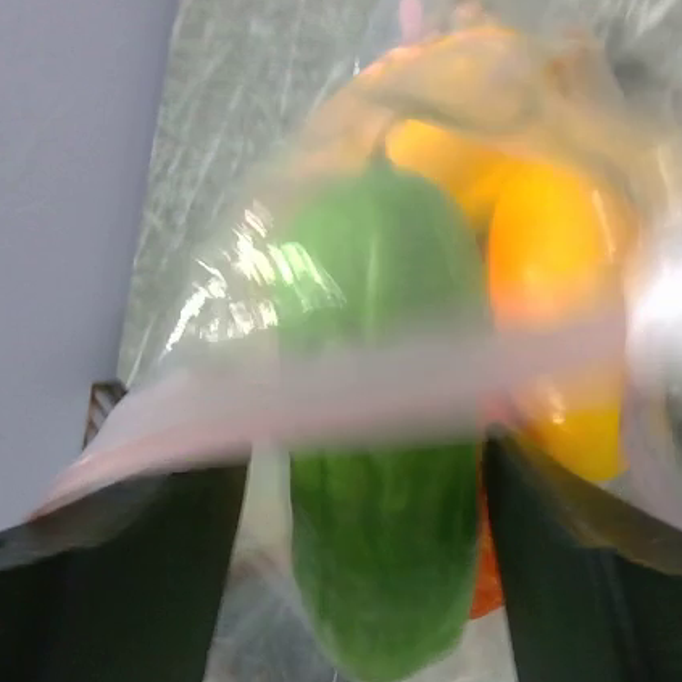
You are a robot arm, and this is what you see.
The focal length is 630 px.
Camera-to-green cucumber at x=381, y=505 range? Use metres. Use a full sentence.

The camera's distance to the green cucumber at x=381, y=505 comes out to 0.132 m.

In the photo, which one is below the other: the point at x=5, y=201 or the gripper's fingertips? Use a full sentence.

In the photo, the gripper's fingertips are below the point at x=5, y=201.

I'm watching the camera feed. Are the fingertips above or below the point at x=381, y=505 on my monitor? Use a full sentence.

In the photo, the fingertips are above the point at x=381, y=505.

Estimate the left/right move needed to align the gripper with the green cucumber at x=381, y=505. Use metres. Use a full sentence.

The TCP must translate sideways to align with the green cucumber at x=381, y=505, by 0.005 m to the right.

